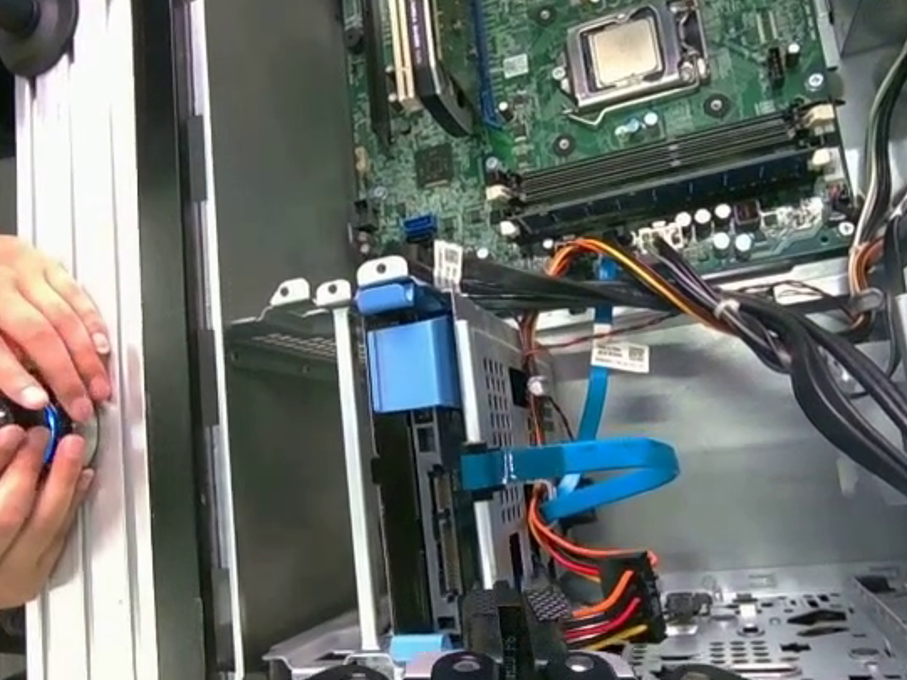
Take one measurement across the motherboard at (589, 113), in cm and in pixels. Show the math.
Actual size ≈ 25.0 cm
Opposite edges: (354, 113), (834, 113)
Apparent size = 834 − 354 = 480 px
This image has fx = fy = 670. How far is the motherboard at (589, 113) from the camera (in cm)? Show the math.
Depth = focal length × actual size ÷ apparent size = 670 × 25.0 ÷ 480 = 34.9 cm
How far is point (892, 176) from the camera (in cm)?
29.7
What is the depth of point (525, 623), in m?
0.144
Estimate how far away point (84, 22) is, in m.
0.502
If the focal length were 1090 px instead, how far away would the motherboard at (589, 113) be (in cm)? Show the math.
Depth = focal length × actual size ÷ apparent size = 1090 × 25.0 ÷ 480 = 56.8 cm
